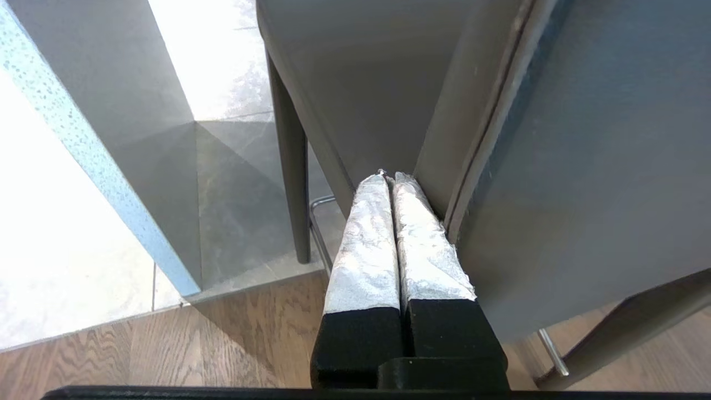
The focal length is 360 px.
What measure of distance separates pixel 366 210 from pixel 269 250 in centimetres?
78.9

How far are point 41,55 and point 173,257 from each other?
0.397 meters

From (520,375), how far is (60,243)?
1.065 metres

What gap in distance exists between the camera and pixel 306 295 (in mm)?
798

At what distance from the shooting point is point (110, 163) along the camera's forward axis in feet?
1.572

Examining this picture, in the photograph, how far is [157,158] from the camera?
0.681 meters

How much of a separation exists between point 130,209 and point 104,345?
347mm

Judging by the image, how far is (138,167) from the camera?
1.862 ft

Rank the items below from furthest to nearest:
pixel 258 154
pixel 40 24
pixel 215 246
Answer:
pixel 258 154 → pixel 215 246 → pixel 40 24

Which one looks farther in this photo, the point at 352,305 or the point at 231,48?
the point at 231,48

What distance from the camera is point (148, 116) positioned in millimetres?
682

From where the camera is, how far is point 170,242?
650 mm

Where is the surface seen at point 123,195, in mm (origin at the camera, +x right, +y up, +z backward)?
(-338, 12, -526)

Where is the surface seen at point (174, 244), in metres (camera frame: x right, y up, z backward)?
(-0.330, -0.073, -0.662)

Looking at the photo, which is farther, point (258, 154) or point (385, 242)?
point (258, 154)

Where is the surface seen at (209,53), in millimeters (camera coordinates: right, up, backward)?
(-559, 584, -1397)

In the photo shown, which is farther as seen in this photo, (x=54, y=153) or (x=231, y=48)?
(x=231, y=48)

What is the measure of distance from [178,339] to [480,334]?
789mm

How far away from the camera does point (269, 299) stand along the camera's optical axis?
788 mm

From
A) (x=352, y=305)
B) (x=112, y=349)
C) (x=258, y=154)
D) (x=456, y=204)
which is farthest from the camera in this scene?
(x=258, y=154)

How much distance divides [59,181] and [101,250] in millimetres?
289

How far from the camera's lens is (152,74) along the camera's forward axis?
2.538 feet

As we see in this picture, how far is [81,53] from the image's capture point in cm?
45.1
